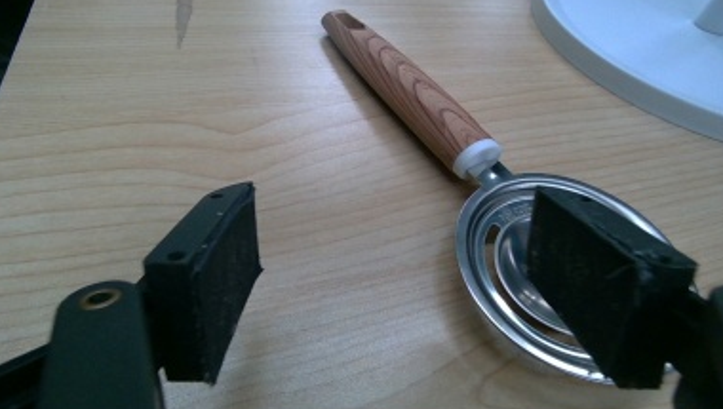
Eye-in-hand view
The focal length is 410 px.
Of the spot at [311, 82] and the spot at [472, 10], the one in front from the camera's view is the spot at [311, 82].
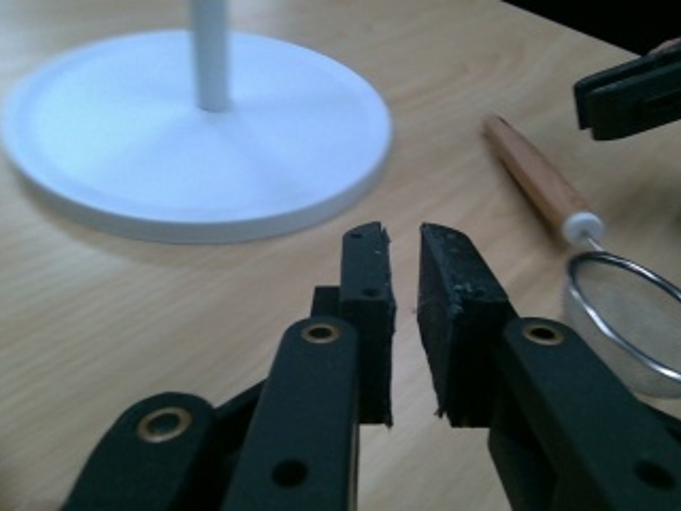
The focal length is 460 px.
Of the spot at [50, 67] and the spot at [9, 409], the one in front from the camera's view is the spot at [9, 409].
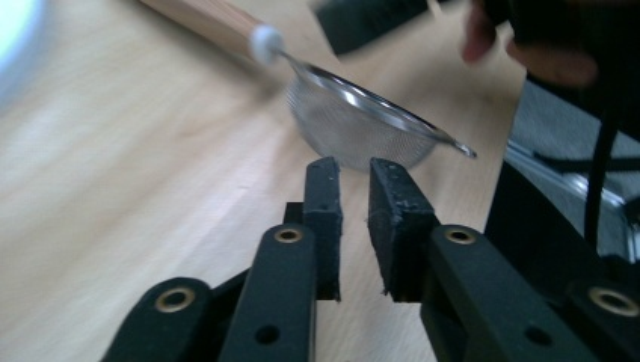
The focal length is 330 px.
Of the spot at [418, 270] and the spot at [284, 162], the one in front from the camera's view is the spot at [418, 270].
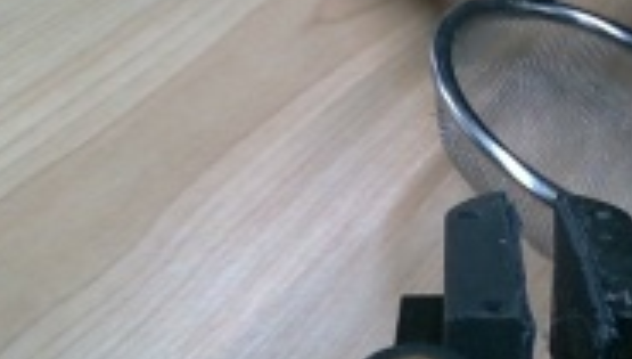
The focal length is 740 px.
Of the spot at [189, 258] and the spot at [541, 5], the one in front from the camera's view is the spot at [189, 258].
